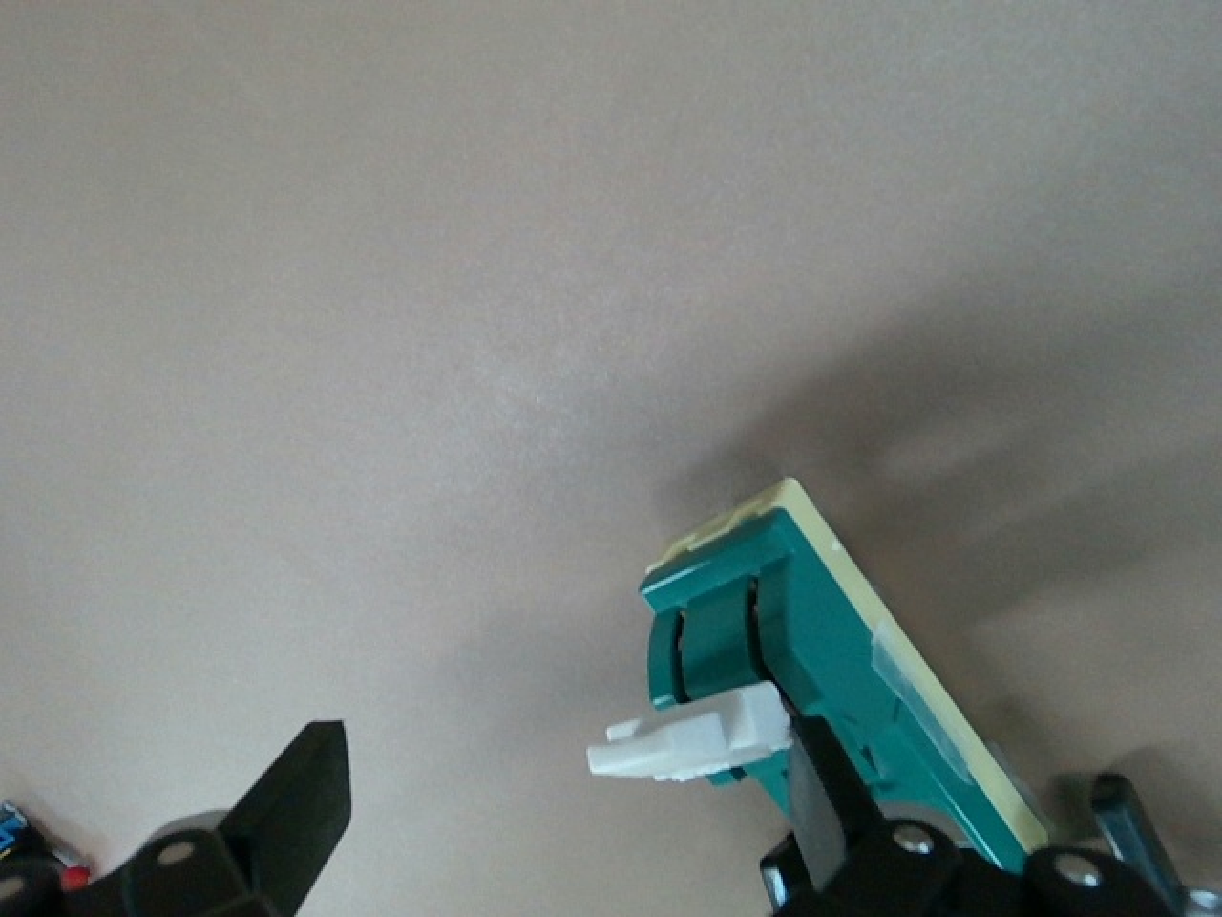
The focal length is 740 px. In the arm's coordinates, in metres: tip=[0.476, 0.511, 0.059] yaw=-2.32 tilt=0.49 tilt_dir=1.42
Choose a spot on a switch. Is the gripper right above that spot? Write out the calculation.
Switch: pixel (842, 633)
Where the gripper would land: (657, 597)
Gap right in the image ~ 0.053 m
Gap up in the image ~ 0.018 m (measured parallel to the ground, though from here the point appears below the landing spot)
Image right, in the arm's axes = (cos(yaw), sin(yaw)) = (cos(-2.32), sin(-2.32)) = (-0.681, -0.732)
Image up, in the arm's axes = (-sin(yaw), cos(yaw)) = (0.732, -0.681)
Move = gap right * image right + gap up * image up = 0.053 * (-0.681, -0.732) + 0.018 * (0.732, -0.681) = (-0.023, -0.051) m
New position = tip + move = (0.476, 0.511) + (-0.023, -0.051) = (0.453, 0.460) m
Length of the move = sqrt((-0.023)**2 + (-0.051)**2) = 0.056 m
Lined up (within 0.02 m)? 0.056 >= 0.02, so no
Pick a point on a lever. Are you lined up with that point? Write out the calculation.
Lever: pixel (697, 734)
Where the gripper would land: (657, 597)
Gap right in the image ~ 0.030 m
Gap up in the image ~ 0.009 m (measured parallel to the ground, though from here the point appears below the landing spot)
Image right, in the arm's axes = (cos(yaw), sin(yaw)) = (cos(-2.32), sin(-2.32)) = (-0.681, -0.732)
Image up, in the arm's axes = (-sin(yaw), cos(yaw)) = (0.732, -0.681)
Move = gap right * image right + gap up * image up = 0.030 * (-0.681, -0.732) + 0.009 * (0.732, -0.681) = (-0.014, -0.028) m
New position = tip + move = (0.476, 0.511) + (-0.014, -0.028) = (0.462, 0.483) m
Length of the move = sqrt((-0.014)**2 + (-0.028)**2) = 0.031 m
Lined up (within 0.02 m)? 0.031 >= 0.02, so no
